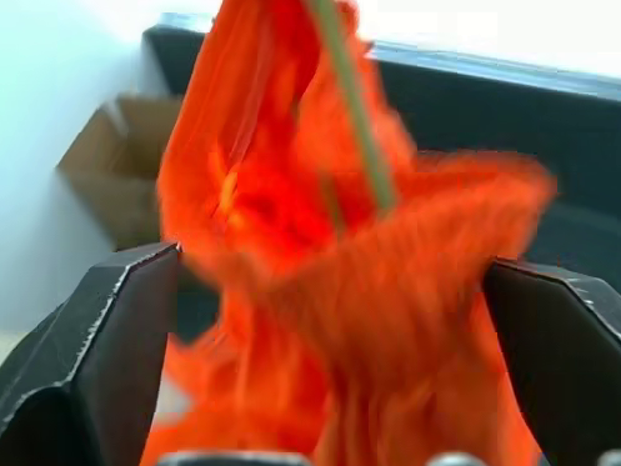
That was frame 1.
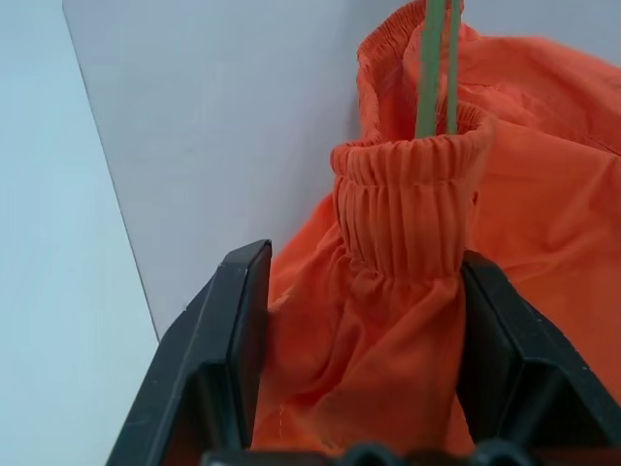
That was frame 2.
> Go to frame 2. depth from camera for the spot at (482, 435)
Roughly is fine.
7 centimeters
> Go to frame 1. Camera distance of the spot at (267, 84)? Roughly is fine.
13 centimeters
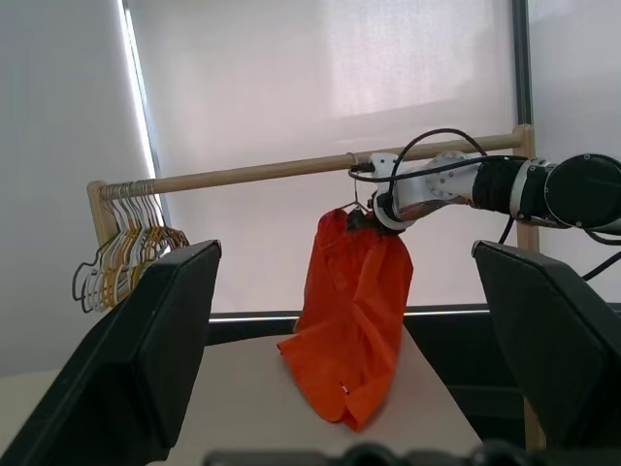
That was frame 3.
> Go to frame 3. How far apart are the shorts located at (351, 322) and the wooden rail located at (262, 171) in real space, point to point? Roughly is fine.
34 centimeters
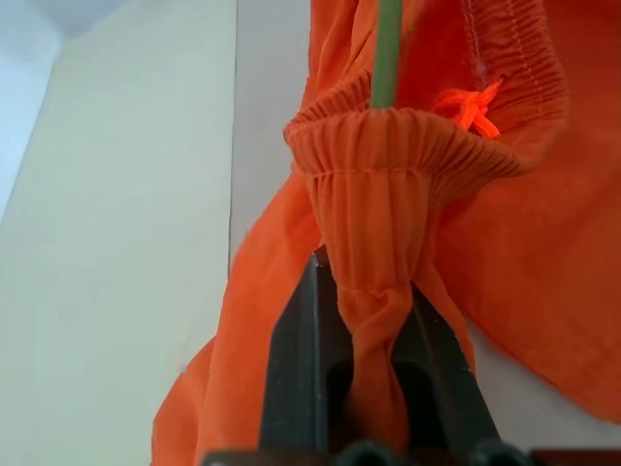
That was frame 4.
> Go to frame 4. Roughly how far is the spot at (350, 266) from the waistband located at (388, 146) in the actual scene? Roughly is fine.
2 centimeters
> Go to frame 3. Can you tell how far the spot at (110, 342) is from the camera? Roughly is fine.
6 centimeters
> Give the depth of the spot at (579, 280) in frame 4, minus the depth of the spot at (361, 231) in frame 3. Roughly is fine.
-42 centimeters
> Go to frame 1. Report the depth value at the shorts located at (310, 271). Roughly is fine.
9 centimeters
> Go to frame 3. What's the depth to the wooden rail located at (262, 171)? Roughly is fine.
75 centimeters
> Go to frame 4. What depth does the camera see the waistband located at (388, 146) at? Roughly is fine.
6 centimeters
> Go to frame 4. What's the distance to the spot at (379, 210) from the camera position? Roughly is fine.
6 centimeters
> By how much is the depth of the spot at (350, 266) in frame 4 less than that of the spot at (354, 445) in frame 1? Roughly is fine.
4 centimeters
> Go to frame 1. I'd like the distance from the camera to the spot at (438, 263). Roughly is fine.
10 centimeters
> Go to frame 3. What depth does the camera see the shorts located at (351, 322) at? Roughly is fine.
60 centimeters
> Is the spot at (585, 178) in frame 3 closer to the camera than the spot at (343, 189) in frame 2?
no
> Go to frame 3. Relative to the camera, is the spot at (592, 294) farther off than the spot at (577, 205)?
no
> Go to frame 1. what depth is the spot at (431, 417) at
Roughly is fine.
10 centimeters
